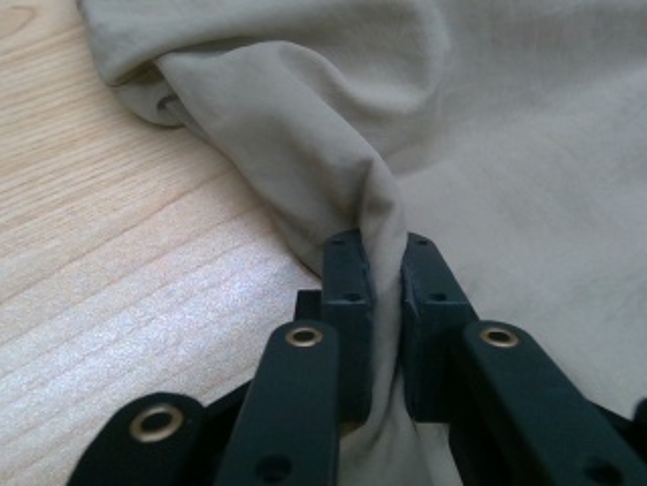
1. Of point (110, 148) and point (587, 347), which has the smaller depth?
Point (587, 347)
2. Determine whether point (122, 389) is positioned at a distance of less than 0.2 m from the camera. Reply YES or NO.
YES
3. I want to know how far point (387, 239) is from the camera. (Unit: m)
Approx. 0.094 m
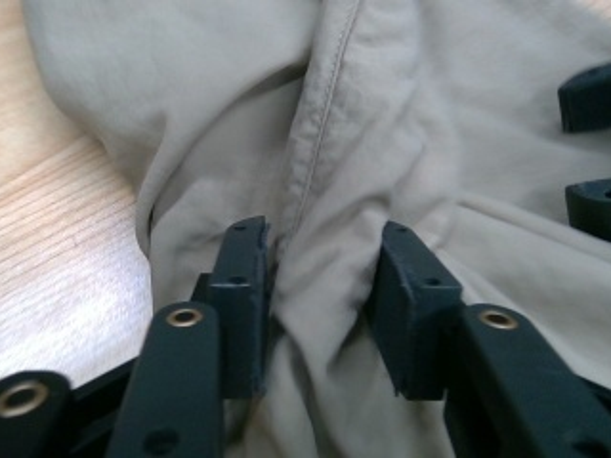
4. Of point (363, 172) and point (405, 197), which has the smaller depth?
Point (363, 172)
5. Determine whether point (443, 376) is positioned at a distance of less than 0.2 m from the camera. Reply YES or NO.
YES
6. I want to know how far point (210, 128) is from the camera. (Unit: m)
Approx. 0.118 m
